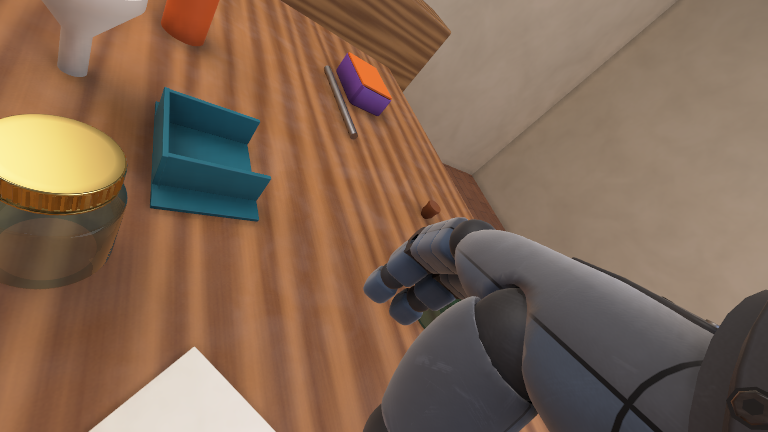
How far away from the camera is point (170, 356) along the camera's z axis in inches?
9.46

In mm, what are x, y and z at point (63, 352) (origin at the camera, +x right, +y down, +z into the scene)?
(-203, 87, 206)

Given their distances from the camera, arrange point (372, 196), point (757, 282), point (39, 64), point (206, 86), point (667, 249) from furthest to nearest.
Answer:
point (667, 249) > point (757, 282) > point (372, 196) > point (206, 86) > point (39, 64)

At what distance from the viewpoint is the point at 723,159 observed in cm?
217.0

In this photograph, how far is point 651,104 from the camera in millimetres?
2493

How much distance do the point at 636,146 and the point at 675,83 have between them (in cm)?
49.7

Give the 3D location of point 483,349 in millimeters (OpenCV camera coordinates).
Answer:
(20, 27, 65)

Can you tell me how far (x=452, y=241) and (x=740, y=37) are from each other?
3378mm

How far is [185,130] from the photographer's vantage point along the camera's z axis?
1.211 ft

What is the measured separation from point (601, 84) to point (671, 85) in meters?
0.472

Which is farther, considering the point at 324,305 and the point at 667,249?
the point at 667,249

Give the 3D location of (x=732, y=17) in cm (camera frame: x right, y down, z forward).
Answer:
(239.2, -136.3, 223.2)

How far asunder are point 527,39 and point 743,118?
1480 mm

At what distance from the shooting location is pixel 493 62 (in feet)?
7.800

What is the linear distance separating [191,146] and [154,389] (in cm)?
24.7

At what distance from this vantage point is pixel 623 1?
2.307 m

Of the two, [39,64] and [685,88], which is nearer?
[39,64]

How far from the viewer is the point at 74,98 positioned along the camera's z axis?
31.3 cm

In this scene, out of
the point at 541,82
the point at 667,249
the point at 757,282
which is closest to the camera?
the point at 757,282

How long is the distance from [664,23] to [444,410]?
11.766 feet

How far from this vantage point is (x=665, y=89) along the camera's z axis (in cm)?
244.3

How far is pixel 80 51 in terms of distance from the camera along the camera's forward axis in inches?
12.28

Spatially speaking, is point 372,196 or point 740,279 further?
point 740,279
